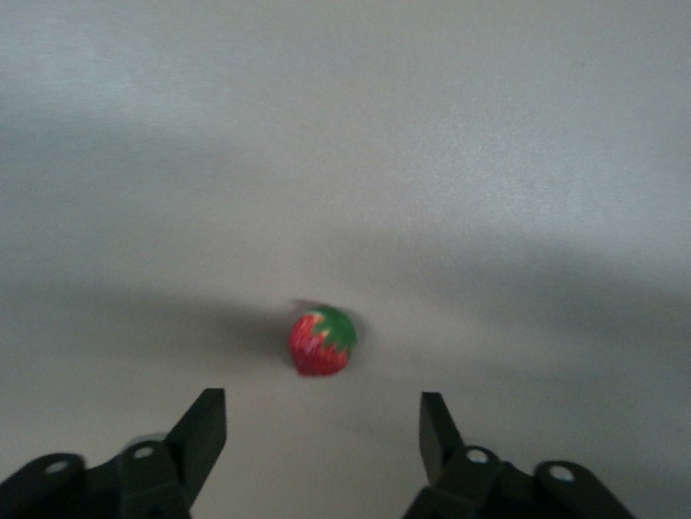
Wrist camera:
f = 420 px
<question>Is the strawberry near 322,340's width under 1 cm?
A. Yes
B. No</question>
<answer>B.</answer>
